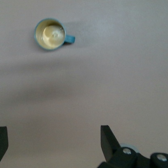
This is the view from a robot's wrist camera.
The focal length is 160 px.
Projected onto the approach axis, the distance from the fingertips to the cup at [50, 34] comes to 0.352 metres.
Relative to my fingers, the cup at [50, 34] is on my left.
